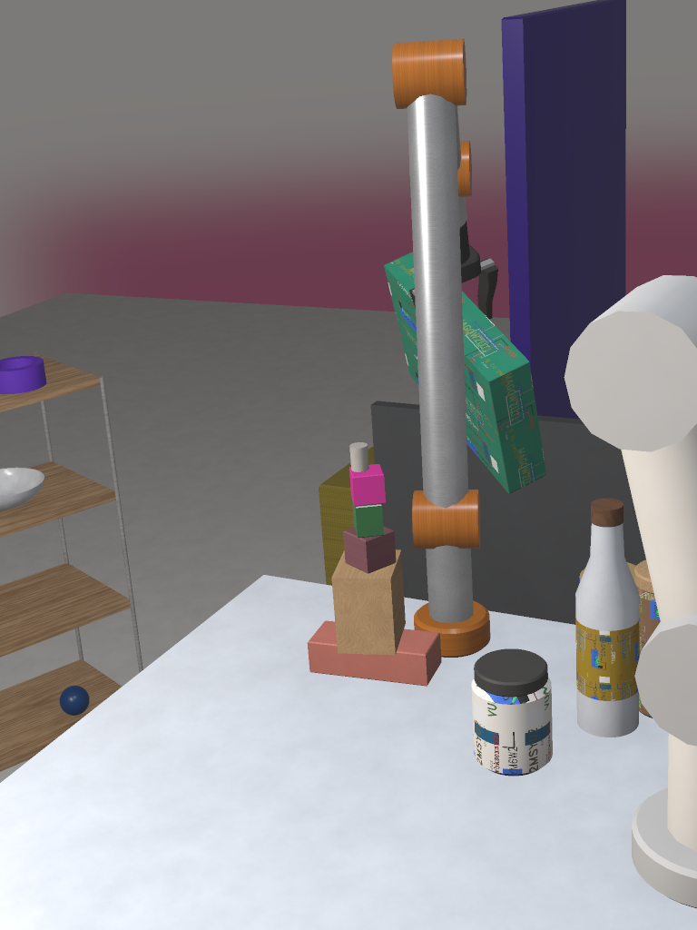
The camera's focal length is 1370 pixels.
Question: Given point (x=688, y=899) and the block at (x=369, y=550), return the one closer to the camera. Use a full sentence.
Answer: Comparing point (x=688, y=899) with the block at (x=369, y=550), the nearer to the camera is point (x=688, y=899).

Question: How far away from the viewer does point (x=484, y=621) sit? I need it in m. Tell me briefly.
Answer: The depth of point (x=484, y=621) is 1.50 m.

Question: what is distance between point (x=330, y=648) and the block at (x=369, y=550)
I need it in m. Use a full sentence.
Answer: The vector from point (x=330, y=648) to the block at (x=369, y=550) has a length of 0.13 m.

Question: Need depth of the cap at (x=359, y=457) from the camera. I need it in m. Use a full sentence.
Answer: Relative to the camera, the cap at (x=359, y=457) sits at a depth of 1.39 m.

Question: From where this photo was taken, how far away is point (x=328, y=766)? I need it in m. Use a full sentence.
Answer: The distance from the camera to point (x=328, y=766) comes out to 1.31 m.

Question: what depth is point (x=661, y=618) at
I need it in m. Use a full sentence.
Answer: Seen from the camera, point (x=661, y=618) lies at a depth of 1.07 m.

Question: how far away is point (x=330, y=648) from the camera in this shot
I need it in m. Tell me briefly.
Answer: The range from the camera to point (x=330, y=648) is 1.47 m.

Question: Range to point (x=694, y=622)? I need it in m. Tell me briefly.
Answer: In camera coordinates, point (x=694, y=622) has a depth of 1.01 m.

